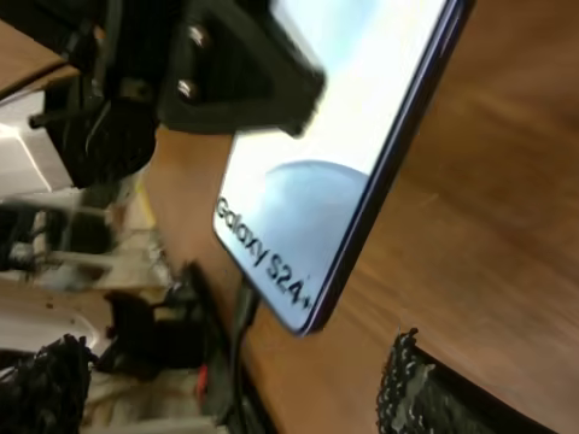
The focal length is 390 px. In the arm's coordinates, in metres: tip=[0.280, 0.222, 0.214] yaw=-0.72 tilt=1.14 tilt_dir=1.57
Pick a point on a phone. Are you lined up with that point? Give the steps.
Phone: at (325, 205)
Where the gripper would land if lowered straight down: (577, 353)
Gap right in the picture ≈ 0.008 m (as if seen from straight overhead; perspective puts the point's pixel left of the landing spot)
Gap up in the picture ≈ 0.043 m
Picture right, in the arm's axes = (cos(yaw), sin(yaw)) = (cos(-0.72), sin(-0.72)) = (0.752, -0.659)
Picture up, in the arm's axes = (-sin(yaw), cos(yaw)) = (0.659, 0.752)
Move = gap right * picture right + gap up * picture up = 0.008 * (0.752, -0.659) + 0.043 * (0.659, 0.752) = (0.034, 0.027) m
Target = tip + move = (0.280, 0.222) + (0.034, 0.027) = (0.314, 0.249) m
Distance to move = sqrt(0.034^2 + 0.027^2) = 0.043 m
Lined up (within 0.02 m)? 0.043 >= 0.02, so no
